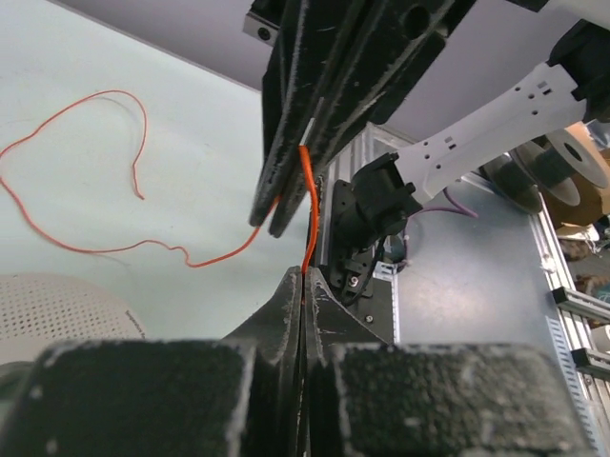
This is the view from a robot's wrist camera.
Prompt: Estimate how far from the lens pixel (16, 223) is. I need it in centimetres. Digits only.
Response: 38.6

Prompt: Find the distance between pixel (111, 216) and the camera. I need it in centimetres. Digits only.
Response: 43.3

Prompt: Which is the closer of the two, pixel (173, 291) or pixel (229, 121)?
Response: pixel (173, 291)

